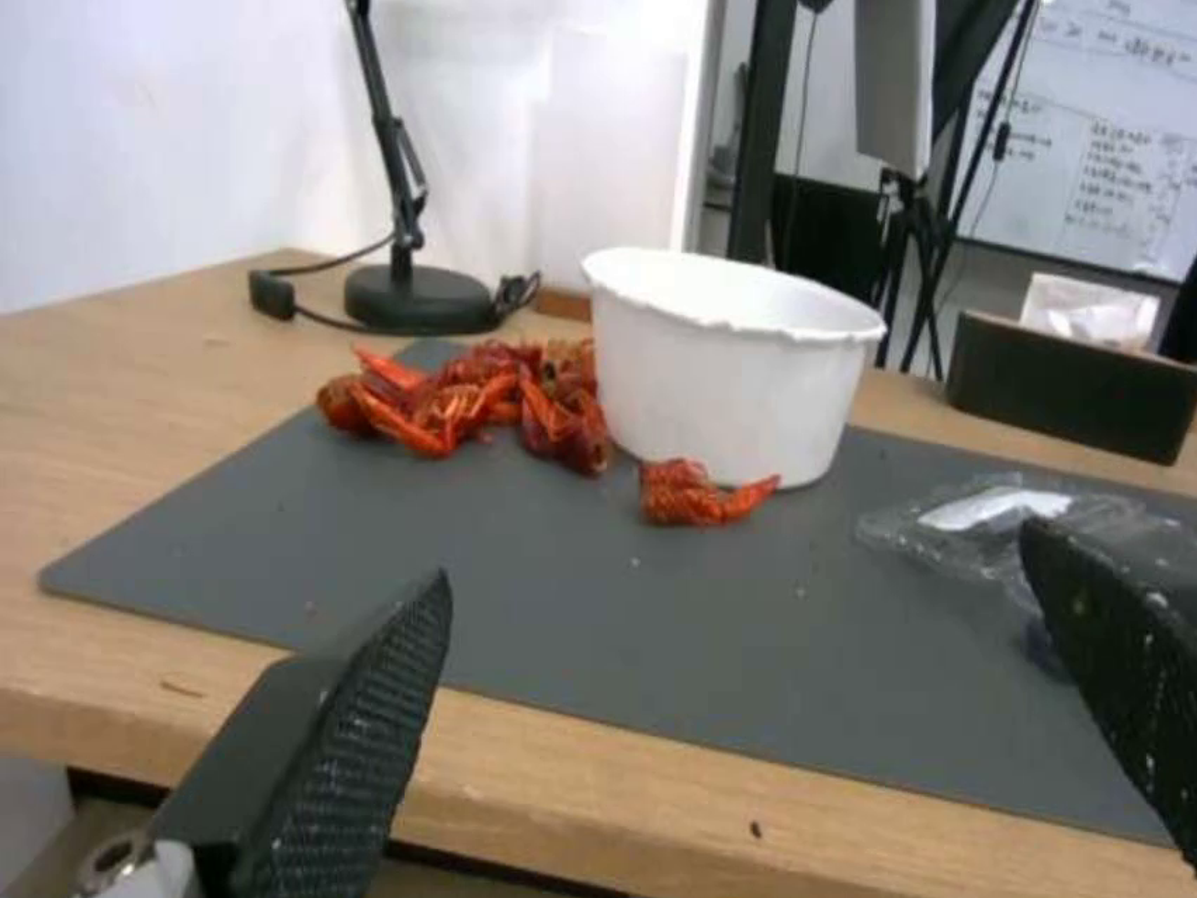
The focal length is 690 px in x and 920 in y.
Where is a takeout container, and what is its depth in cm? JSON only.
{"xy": [728, 361], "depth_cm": 42.3}
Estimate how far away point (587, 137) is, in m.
0.739
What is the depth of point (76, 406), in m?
0.428
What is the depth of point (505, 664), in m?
0.292
